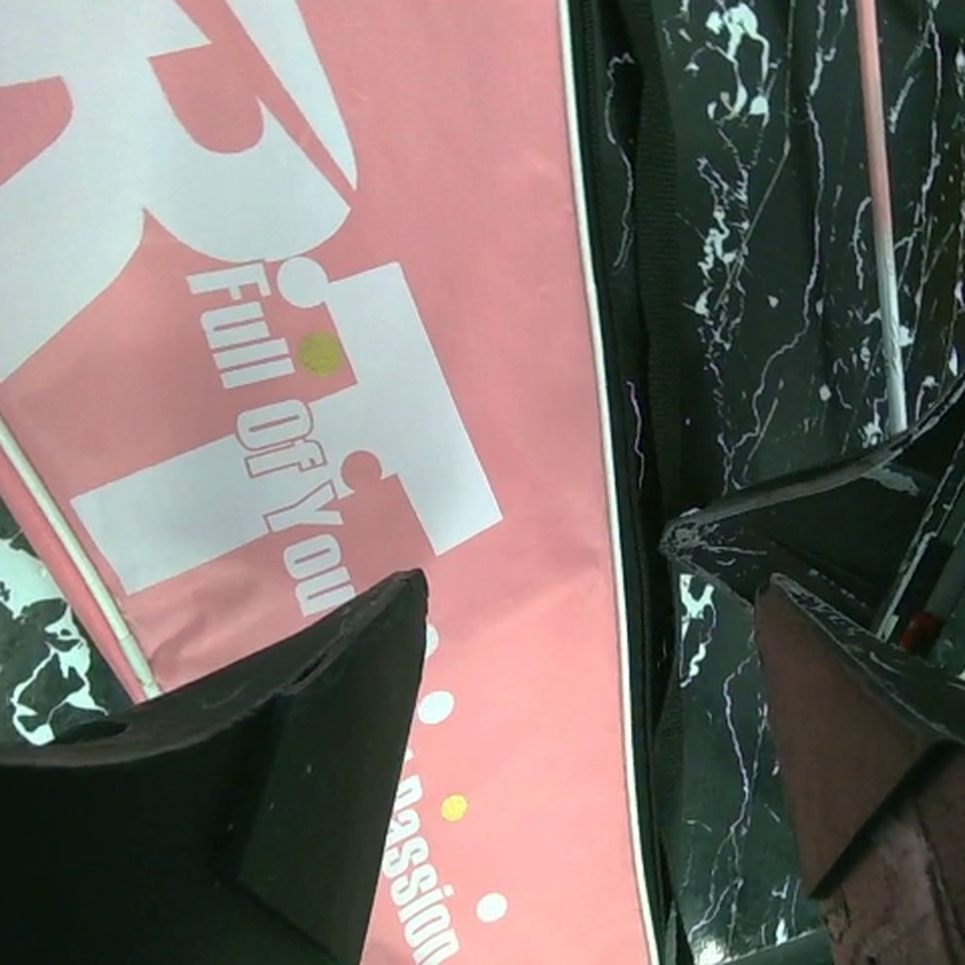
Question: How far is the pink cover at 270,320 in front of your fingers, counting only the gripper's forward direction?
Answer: 8.4 centimeters

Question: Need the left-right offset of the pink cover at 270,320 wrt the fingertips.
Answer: 8.4 centimeters left

